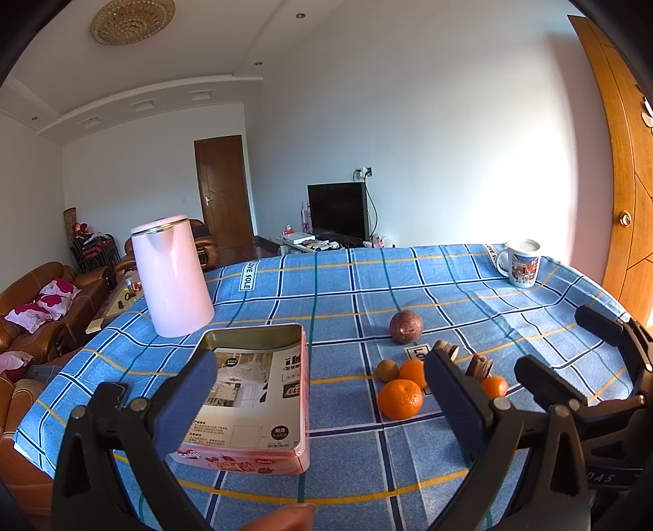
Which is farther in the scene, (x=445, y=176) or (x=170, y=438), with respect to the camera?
(x=445, y=176)

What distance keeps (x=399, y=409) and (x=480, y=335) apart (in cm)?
20.9

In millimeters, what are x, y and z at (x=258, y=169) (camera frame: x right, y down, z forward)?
(-991, -1798, 3721)

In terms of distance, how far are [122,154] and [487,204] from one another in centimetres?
477.3

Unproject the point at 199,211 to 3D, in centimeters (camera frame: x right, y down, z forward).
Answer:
(-208.1, -117.5, 385.4)

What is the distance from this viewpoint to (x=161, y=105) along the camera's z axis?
8.729 ft

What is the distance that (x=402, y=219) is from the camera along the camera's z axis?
164.3 centimetres

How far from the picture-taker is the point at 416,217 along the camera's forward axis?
60.54 inches

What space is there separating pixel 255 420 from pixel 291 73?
321.4cm

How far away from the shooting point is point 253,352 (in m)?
0.35

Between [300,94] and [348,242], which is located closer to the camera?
[348,242]

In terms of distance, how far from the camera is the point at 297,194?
2.84 meters

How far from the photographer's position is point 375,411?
0.782 ft

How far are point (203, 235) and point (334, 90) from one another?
103.49 inches

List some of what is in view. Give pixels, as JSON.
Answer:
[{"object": "wooden door", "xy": [629, 184]}]

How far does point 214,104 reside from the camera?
3338 mm

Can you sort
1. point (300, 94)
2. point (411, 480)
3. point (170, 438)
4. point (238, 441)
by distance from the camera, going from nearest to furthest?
point (170, 438) → point (411, 480) → point (238, 441) → point (300, 94)

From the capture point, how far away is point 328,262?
22.24 inches
